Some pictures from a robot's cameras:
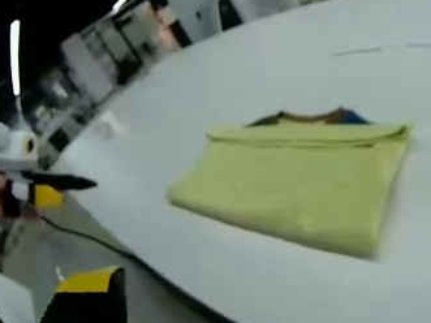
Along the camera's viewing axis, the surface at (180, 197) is 465 millimeters out.
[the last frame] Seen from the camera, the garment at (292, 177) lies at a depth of 352 millimeters.
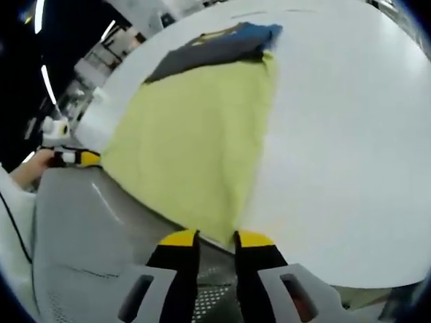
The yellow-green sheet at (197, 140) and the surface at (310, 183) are 124 millimeters apart.
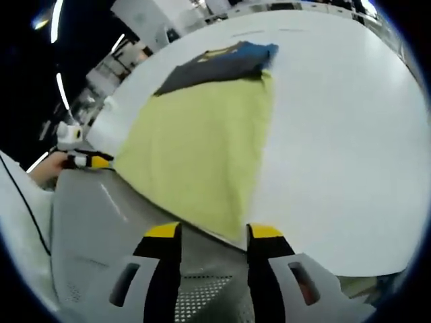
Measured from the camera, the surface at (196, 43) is 524 millimeters away.
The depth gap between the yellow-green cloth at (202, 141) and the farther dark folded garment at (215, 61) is 97 millimeters.
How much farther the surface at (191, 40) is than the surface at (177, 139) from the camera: 386 millimeters.
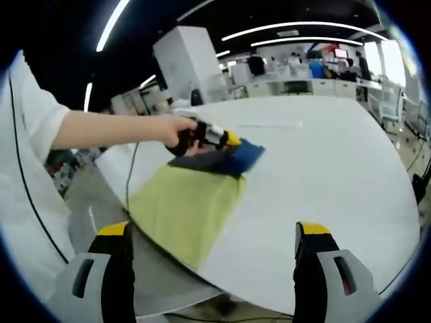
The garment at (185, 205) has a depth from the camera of 342 millimeters.
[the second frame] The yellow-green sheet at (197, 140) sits 173 millimeters from the camera.
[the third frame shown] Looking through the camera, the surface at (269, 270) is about 62 millimeters away.
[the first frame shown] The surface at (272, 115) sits 503 millimeters from the camera.
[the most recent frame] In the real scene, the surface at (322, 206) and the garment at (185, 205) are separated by 313 millimeters, point to point.
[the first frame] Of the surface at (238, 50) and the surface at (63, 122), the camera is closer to the surface at (238, 50).
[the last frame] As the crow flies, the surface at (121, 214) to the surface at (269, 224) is 442 millimeters.
